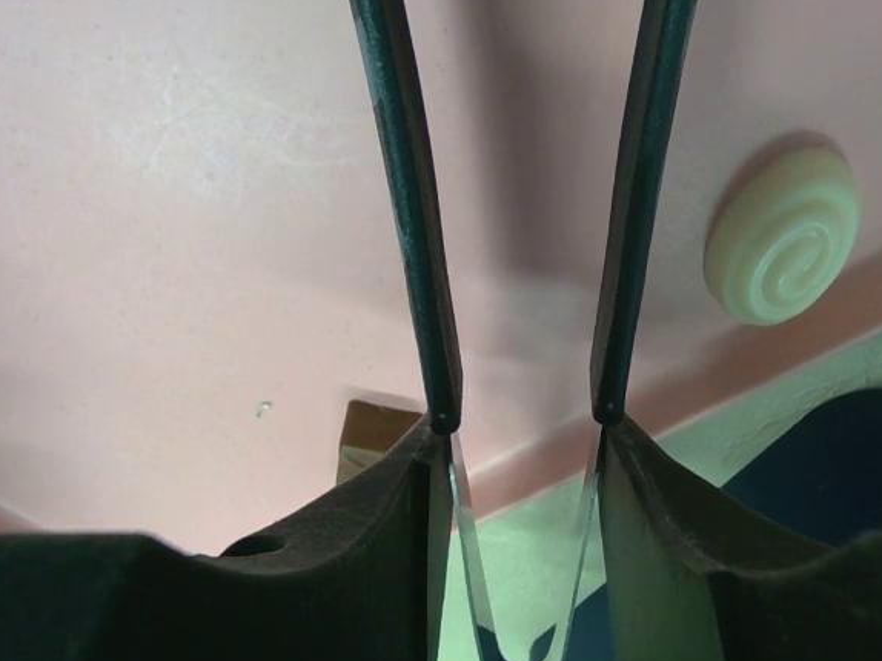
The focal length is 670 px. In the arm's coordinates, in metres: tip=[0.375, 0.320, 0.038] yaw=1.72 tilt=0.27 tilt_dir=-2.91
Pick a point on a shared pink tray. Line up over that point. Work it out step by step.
Shared pink tray: pixel (139, 303)
Going straight down, the gripper lands at: (528, 361)
Gap right in the picture ≈ -0.093 m
Gap up in the picture ≈ 0.017 m
Picture right, in the arm's axes = (cos(yaw), sin(yaw)) = (cos(1.72), sin(1.72)) = (-0.149, 0.989)
Picture up, in the arm's axes = (-sin(yaw), cos(yaw)) = (-0.989, -0.149)
Move = gap right × picture right + gap up × picture up = -0.093 × (-0.149, 0.989) + 0.017 × (-0.989, -0.149) = (-0.003, -0.095) m
New position = tip + move = (0.375, 0.320) + (-0.003, -0.095) = (0.372, 0.225) m
Length of the move = √((-0.003)² + (-0.095)²) = 0.095 m
Lined up before moving (within 0.02 m)? 0.095 ≥ 0.02, so no
